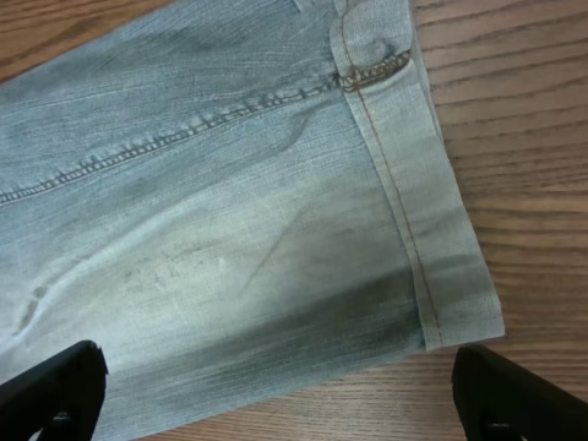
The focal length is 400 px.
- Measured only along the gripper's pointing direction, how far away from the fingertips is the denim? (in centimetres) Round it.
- 15 centimetres
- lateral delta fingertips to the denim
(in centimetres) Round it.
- 6 centimetres left
